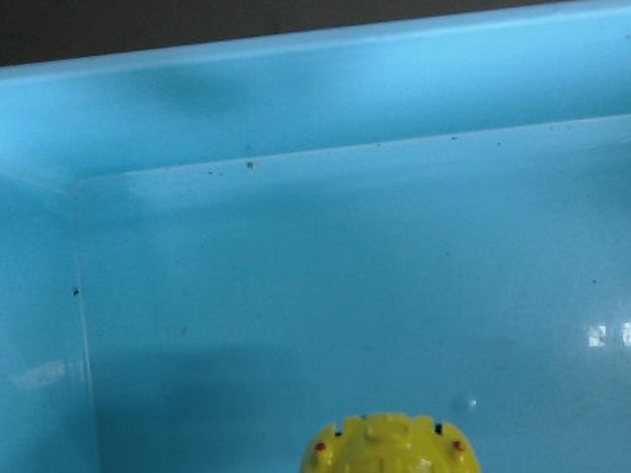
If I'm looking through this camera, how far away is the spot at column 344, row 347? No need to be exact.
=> 255mm
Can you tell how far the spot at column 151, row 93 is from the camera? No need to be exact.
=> 180mm
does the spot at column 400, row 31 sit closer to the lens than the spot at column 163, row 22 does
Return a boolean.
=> True
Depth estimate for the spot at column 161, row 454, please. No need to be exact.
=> 256mm
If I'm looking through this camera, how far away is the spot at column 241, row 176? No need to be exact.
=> 262mm
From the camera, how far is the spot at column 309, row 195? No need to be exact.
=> 260mm
